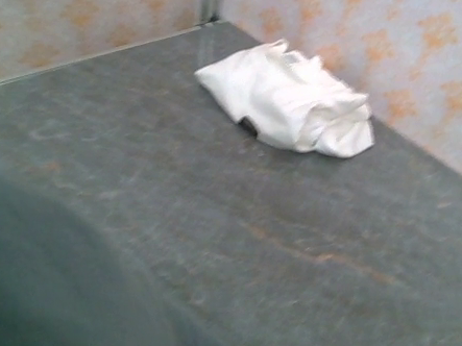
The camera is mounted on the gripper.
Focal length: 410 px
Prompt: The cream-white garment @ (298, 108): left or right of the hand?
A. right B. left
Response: A. right

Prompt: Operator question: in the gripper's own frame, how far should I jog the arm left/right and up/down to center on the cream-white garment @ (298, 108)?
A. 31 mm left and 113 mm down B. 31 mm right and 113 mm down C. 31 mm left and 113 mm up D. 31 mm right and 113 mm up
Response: B. 31 mm right and 113 mm down

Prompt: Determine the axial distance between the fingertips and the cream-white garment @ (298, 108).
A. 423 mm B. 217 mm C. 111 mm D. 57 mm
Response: A. 423 mm

